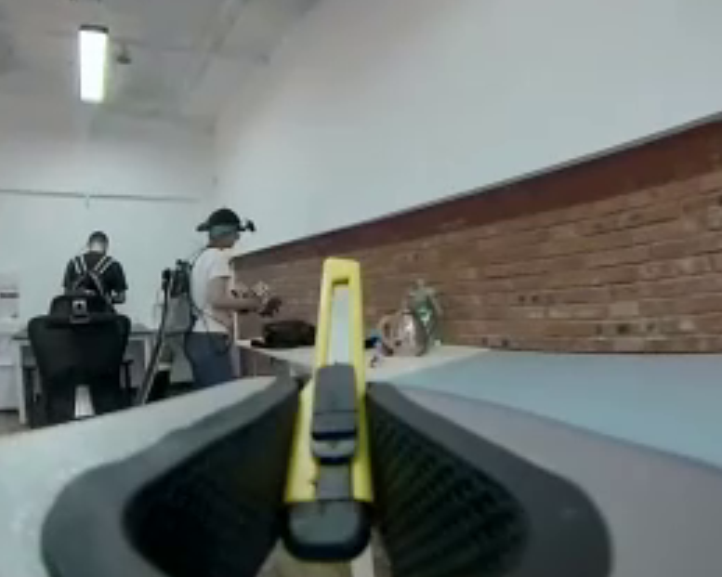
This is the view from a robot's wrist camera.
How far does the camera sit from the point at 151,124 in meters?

4.07 m

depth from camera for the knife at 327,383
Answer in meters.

0.12 m

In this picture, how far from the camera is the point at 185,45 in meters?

2.88 m

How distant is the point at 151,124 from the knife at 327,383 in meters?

4.91 m

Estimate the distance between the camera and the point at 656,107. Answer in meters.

1.01 m

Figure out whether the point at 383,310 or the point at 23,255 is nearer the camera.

The point at 383,310

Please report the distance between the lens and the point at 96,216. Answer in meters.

3.77 m

